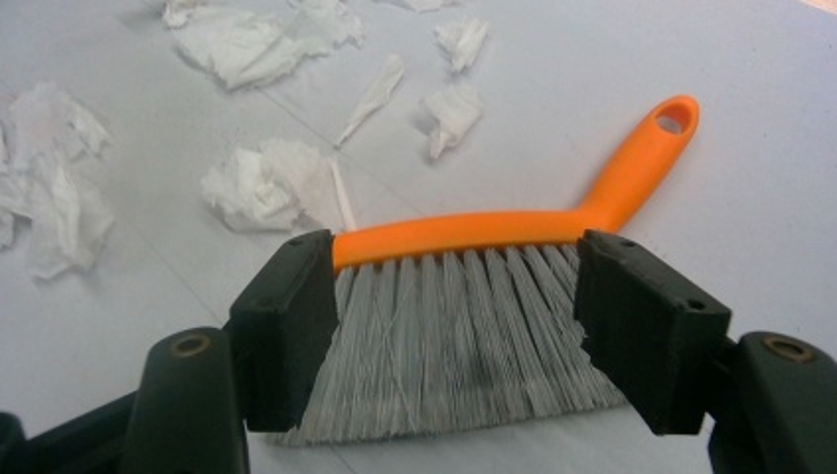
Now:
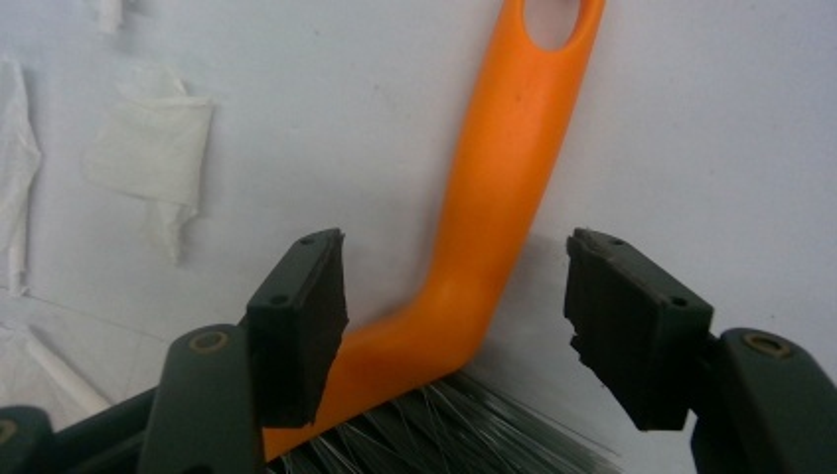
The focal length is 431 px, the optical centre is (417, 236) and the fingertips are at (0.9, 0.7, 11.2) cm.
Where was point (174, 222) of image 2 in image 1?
[443, 142]
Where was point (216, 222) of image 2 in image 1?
[461, 154]
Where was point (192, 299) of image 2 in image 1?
[428, 183]
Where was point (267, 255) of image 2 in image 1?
[481, 180]
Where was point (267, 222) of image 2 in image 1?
[488, 165]
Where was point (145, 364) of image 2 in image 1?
[382, 204]
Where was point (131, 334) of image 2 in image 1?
[381, 187]
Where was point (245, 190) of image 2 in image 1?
[482, 150]
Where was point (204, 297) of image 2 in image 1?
[435, 185]
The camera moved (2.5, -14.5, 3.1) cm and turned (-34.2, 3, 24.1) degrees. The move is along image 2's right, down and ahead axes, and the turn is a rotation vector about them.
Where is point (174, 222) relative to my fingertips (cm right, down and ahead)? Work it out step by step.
Same point in image 1: (443, 142)
Lens distortion: small
Without the rotation = (443, 142) rotated by (34.2, -3, -24.1) degrees = (299, -206)
Shift in y = -206 - 222 = -428 px
Pixels from centre = -206 - 236 = -442 px
Depth = (focal length * move down - pixels from centre * move ahead) / shift = (431 * (-14.5) - (-442) * 3.1) / (-428) = (-6249.5 - (-1370.2)) / (-428) = -4879.3 / (-428) = 11.4 cm
Right of the camera = (x - centre x) * depth / focal length = (174 - 417) * 11.4 / 431 = -6.4 cm
Down from the camera = (y - centre y) * depth / focal length = (222 - 236) * 11.4 / 431 = -0.4 cm
Offset = (right, down, depth) - fingertips = (-6.4, -0.4, 11.4) - (0.9, 0.7, 11.2) = (-7.3, -1.1, 0.2) cm
Is that point where the fingertips would close? no
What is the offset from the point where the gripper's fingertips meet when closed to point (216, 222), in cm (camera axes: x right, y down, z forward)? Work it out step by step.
Same point in image 1: (461, 154)
Lens distortion: small
Without the rotation = (461, 154) rotated by (34.2, -3, -24.1) degrees = (330, -196)
Shift in y = -196 - 222 = -418 px
Pixels from centre = -196 - 236 = -432 px
Depth = (focal length * move down - pixels from centre * move ahead) / shift = (431 * (-14.5) - (-432) * 3.1) / (-418) = (-6249.5 - (-1339.2)) / (-418) = -4910.3 / (-418) = 11.7 cm
Right of the camera = (x - centre x) * depth / focal length = (216 - 417) * 11.7 / 431 = -5.5 cm
Down from the camera = (y - centre y) * depth / focal length = (222 - 236) * 11.7 / 431 = -0.4 cm
Offset = (right, down, depth) - fingertips = (-5.5, -0.4, 11.7) - (0.9, 0.7, 11.2) = (-6.4, -1.1, 0.5) cm
Is that point where the fingertips would close? no
